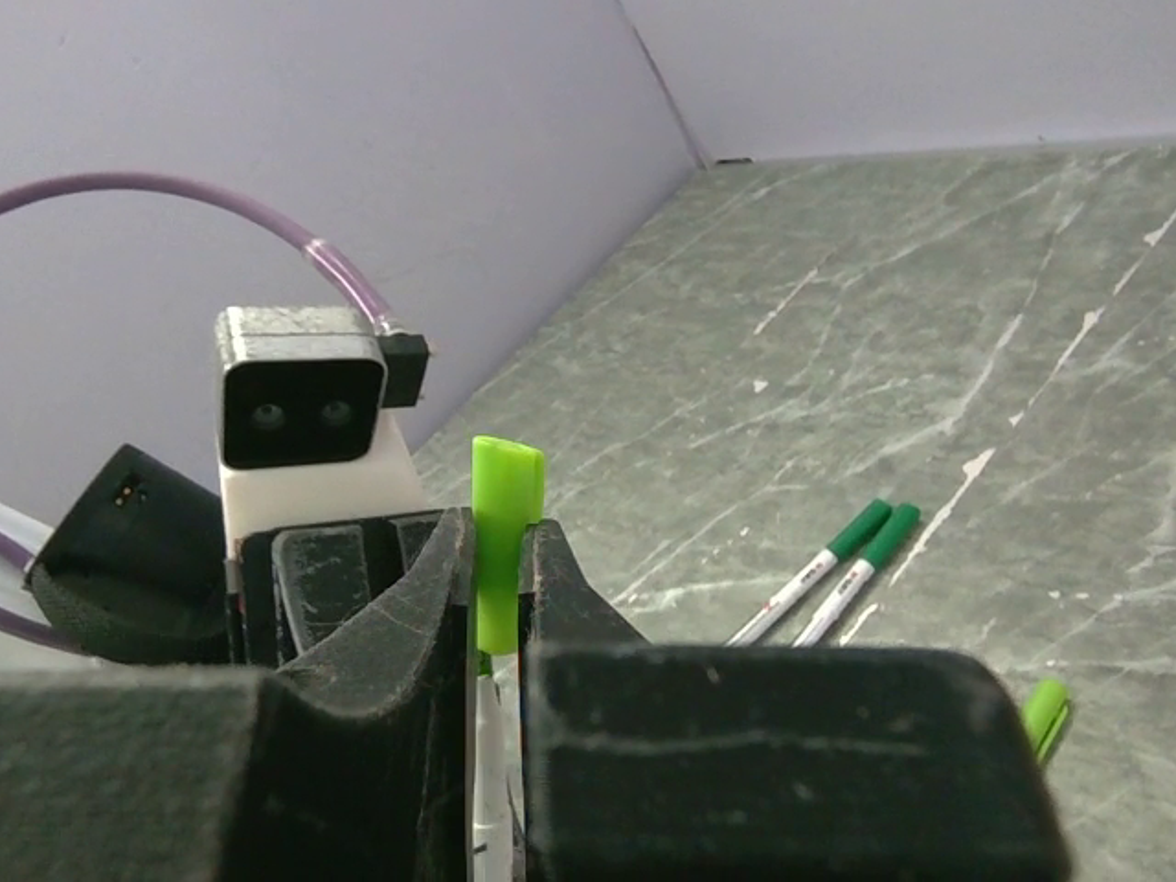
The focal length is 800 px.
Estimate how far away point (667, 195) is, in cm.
93.9
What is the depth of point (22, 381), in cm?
64.6
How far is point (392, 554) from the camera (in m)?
0.22
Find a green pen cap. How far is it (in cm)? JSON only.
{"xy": [862, 528], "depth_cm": 44.3}
